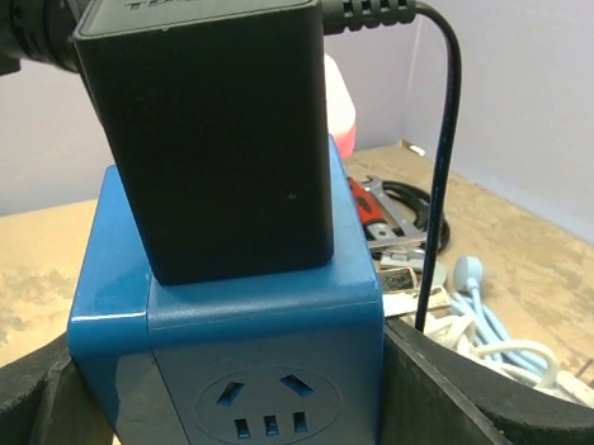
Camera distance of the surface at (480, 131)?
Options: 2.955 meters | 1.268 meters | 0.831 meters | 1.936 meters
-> 0.831 meters
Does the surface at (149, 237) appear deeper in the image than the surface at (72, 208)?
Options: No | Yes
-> No
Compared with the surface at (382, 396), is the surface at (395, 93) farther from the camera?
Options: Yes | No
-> Yes
